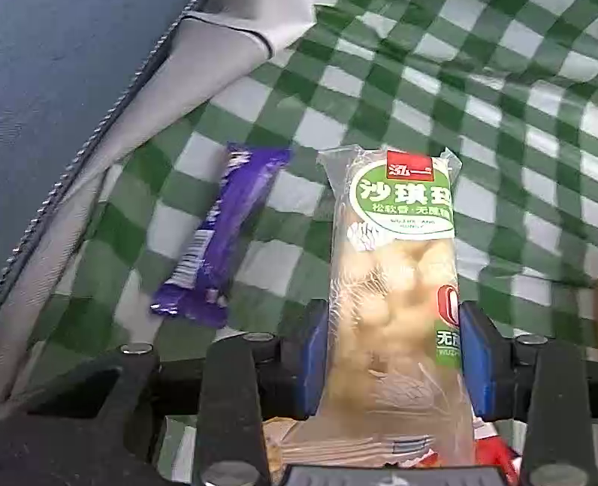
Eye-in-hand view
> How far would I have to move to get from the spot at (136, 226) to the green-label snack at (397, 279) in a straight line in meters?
About 0.186 m, straight-line.
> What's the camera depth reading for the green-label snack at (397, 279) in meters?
About 0.150 m from the camera.
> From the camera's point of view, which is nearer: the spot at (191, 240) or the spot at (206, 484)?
I'd say the spot at (206, 484).
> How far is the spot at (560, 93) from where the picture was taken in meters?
The spot at (560, 93) sits about 0.482 m away.
